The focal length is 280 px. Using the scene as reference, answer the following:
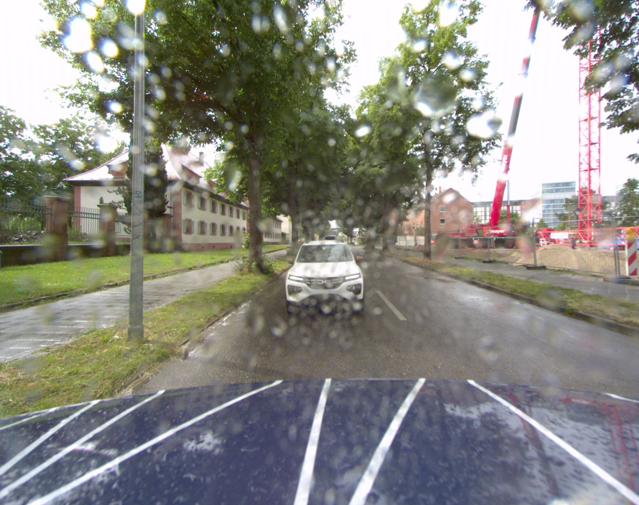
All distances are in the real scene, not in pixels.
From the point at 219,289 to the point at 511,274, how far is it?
1097 cm

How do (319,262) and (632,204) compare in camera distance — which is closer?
(319,262)

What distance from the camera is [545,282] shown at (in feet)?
30.5

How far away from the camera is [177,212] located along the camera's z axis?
92.1ft

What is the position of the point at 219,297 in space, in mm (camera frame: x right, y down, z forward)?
(-2688, 1192, 7731)

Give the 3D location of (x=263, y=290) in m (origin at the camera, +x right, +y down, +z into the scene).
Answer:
(-1.79, 1.21, 9.18)

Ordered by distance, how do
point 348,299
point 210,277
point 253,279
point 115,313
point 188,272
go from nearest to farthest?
point 348,299 → point 115,313 → point 253,279 → point 210,277 → point 188,272

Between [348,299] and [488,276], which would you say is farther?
[488,276]

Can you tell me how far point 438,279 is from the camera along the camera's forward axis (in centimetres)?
1120

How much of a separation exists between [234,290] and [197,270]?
222 inches

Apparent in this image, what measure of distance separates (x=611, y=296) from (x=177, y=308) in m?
10.6

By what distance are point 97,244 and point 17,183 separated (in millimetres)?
20661

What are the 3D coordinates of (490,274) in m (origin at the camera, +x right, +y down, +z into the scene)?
(6.75, 0.83, 10.70)

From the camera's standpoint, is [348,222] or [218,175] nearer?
[218,175]

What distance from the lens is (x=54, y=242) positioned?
15.8 m

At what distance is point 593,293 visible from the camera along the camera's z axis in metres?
7.41

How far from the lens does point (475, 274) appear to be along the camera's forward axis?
1121cm

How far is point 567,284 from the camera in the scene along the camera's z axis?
8.67 meters

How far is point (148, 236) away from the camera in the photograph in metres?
25.4

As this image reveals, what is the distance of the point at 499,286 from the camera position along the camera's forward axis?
861 cm

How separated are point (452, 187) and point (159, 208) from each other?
2261 inches

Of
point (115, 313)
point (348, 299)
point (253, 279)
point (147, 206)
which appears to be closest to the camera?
point (348, 299)

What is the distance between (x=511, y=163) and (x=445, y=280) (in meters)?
42.8
